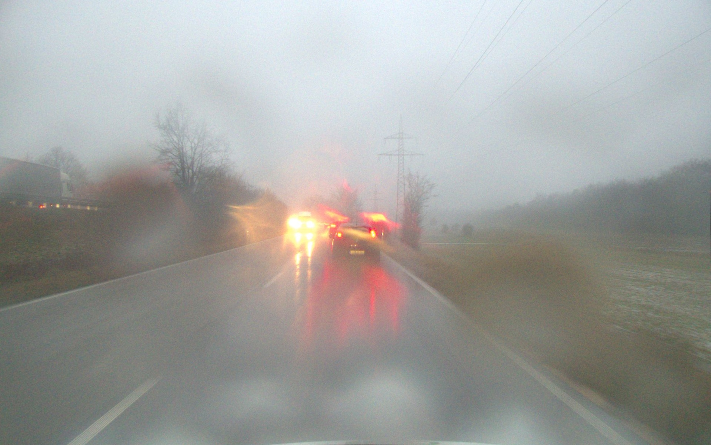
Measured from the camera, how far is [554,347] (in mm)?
7506

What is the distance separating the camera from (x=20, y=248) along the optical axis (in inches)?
1191

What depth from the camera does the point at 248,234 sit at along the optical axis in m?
41.7

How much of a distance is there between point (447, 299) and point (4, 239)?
85.4ft

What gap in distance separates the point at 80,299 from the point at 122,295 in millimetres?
956

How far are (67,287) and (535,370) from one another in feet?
35.4

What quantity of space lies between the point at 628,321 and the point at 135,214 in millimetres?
65700

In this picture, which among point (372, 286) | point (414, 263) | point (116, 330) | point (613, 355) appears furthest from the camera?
point (414, 263)

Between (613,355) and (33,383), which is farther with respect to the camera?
(613,355)

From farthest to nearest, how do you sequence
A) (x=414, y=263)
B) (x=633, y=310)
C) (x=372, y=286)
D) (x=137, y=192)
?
(x=137, y=192) → (x=633, y=310) → (x=414, y=263) → (x=372, y=286)

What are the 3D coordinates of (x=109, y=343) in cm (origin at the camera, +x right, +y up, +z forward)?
(-316, -149, 748)

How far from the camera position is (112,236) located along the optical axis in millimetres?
44067

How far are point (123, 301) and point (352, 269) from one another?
9330mm

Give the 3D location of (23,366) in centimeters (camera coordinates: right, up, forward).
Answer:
(-356, -148, 630)

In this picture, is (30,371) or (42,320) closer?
(30,371)

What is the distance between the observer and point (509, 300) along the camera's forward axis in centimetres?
1162

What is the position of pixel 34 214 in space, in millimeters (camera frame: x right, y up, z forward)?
(-18865, 257, 34528)

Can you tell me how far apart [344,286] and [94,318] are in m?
10.8

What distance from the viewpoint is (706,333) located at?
83.5 ft

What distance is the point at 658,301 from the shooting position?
35966 millimetres

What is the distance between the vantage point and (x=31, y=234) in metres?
32.3

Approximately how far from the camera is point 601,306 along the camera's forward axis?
33.0m

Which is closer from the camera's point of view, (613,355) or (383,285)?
(613,355)
